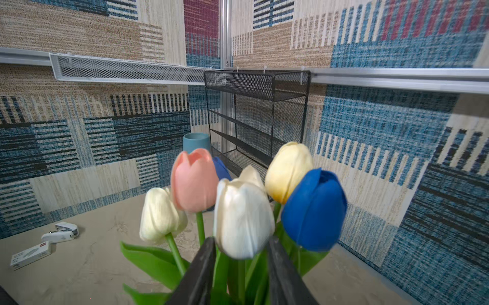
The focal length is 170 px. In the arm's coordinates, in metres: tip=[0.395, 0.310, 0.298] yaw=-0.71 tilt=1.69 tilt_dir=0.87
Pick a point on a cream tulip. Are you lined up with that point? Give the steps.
Cream tulip: at (291, 164)
Spot straight below the gripper: (240, 248)
Gap right in the picture ≈ 0.032 m
Gap up in the picture ≈ 0.033 m
Picture right, in the arm's axes = (cos(yaw), sin(yaw)) = (cos(-0.71), sin(-0.71)) = (0.758, -0.652)
Picture up, in the arm's axes = (-sin(yaw), cos(yaw)) = (0.652, 0.758)
Move = gap right × picture right + gap up × picture up = 0.032 × (0.758, -0.652) + 0.033 × (0.652, 0.758) = (0.046, 0.004) m
Goal = tip + move = (0.395, 0.310) + (0.046, 0.004) = (0.441, 0.314) m
Distance to move = √(0.046² + 0.004²) = 0.046 m
Lined up (within 0.02 m)? 0.046 ≥ 0.02, so no
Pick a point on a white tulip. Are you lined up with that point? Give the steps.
White tulip: at (163, 220)
Spot straight below the gripper: (240, 248)
Gap right in the picture ≈ -0.055 m
Gap up in the picture ≈ 0.032 m
Picture right, in the arm's axes = (cos(yaw), sin(yaw)) = (cos(-0.71), sin(-0.71)) = (0.758, -0.652)
Picture up, in the arm's axes = (-sin(yaw), cos(yaw)) = (0.652, 0.758)
Move = gap right × picture right + gap up × picture up = -0.055 × (0.758, -0.652) + 0.032 × (0.652, 0.758) = (-0.021, 0.060) m
Goal = tip + move = (0.395, 0.310) + (-0.021, 0.060) = (0.374, 0.370) m
Distance to move = √((-0.021)² + 0.060²) = 0.064 m
Lined up (within 0.02 m)? 0.064 ≥ 0.02, so no
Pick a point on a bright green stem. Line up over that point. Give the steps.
Bright green stem: at (179, 261)
Spot straight below the gripper: (240, 248)
Gap right in the picture ≈ -0.042 m
Gap up in the picture ≈ 0.020 m (measured in the arm's xy plane; from this camera angle, the point appears below the landing spot)
Picture right, in the arm's axes = (cos(yaw), sin(yaw)) = (cos(-0.71), sin(-0.71)) = (0.758, -0.652)
Picture up, in the arm's axes = (-sin(yaw), cos(yaw)) = (0.652, 0.758)
Move = gap right × picture right + gap up × picture up = -0.042 × (0.758, -0.652) + 0.020 × (0.652, 0.758) = (-0.019, 0.043) m
Goal = tip + move = (0.395, 0.310) + (-0.019, 0.043) = (0.376, 0.353) m
Distance to move = √((-0.019)² + 0.043²) = 0.047 m
Lined up before moving (within 0.02 m)? 0.047 ≥ 0.02, so no
